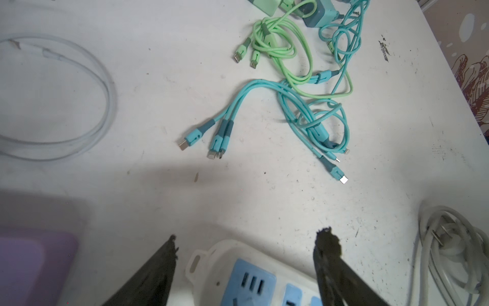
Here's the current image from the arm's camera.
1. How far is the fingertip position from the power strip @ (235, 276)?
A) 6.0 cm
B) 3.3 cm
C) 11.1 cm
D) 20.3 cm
B) 3.3 cm
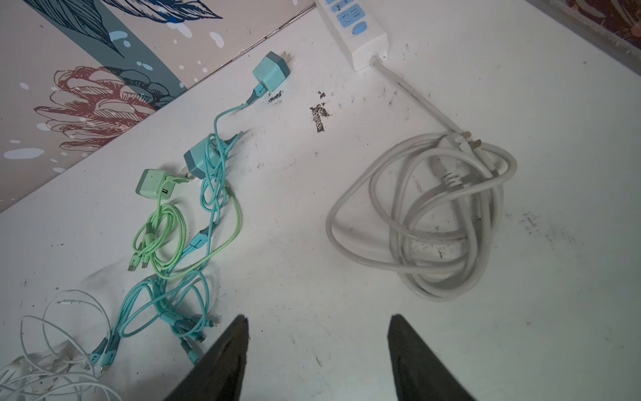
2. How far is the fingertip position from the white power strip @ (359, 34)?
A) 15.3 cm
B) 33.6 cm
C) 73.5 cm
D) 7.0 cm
B) 33.6 cm
